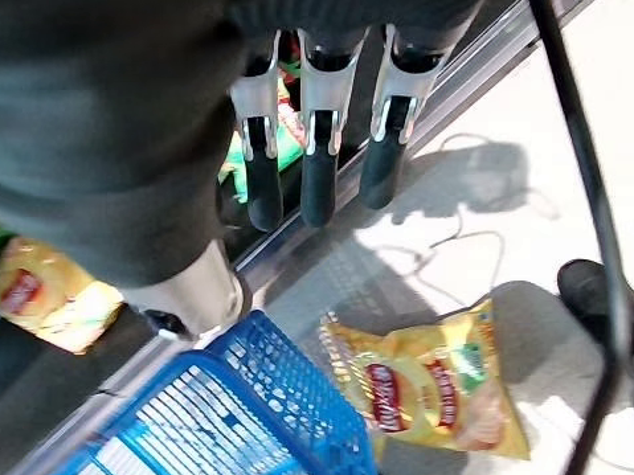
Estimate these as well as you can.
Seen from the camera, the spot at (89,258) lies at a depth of 8.3 centimetres.
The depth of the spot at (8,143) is 5.6 centimetres.
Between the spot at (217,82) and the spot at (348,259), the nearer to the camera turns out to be the spot at (217,82).
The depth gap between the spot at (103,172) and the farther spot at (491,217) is 60.2 centimetres.
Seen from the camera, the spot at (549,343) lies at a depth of 62.7 centimetres.
